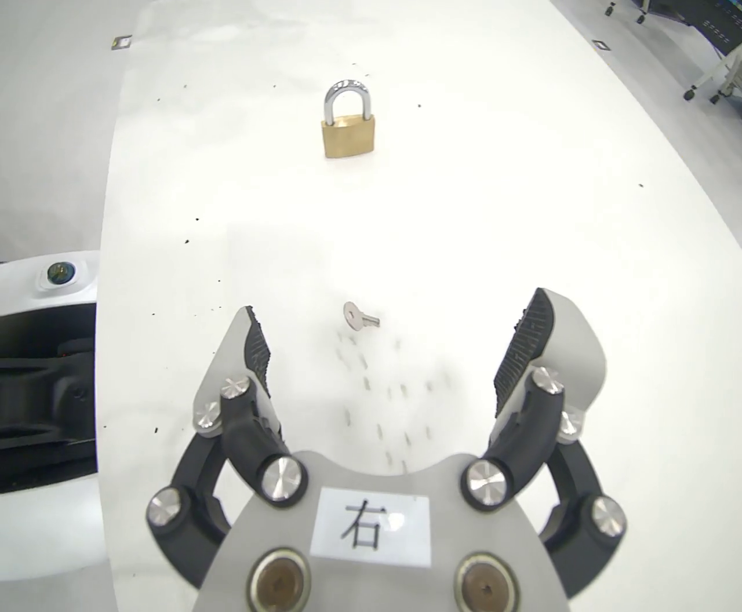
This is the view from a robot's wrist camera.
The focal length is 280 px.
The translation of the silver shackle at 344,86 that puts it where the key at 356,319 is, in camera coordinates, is 1 cm to the right, 17 cm down and 0 cm back.
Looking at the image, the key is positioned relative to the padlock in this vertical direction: down.
